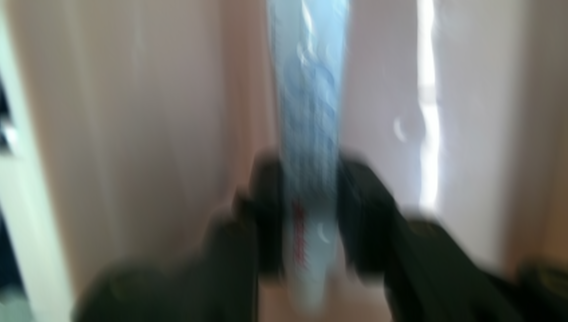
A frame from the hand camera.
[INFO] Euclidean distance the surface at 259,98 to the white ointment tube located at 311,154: 7.7 cm
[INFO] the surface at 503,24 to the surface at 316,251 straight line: 12.9 cm
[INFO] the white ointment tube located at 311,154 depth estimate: 9.2 cm
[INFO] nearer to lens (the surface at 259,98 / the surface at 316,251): the surface at 316,251
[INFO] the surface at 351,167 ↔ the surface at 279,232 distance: 3.4 cm
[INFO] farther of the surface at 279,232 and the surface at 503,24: the surface at 503,24
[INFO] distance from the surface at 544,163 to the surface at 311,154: 12.5 cm
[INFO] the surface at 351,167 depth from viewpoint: 9.5 cm
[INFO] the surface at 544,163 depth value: 13.8 cm
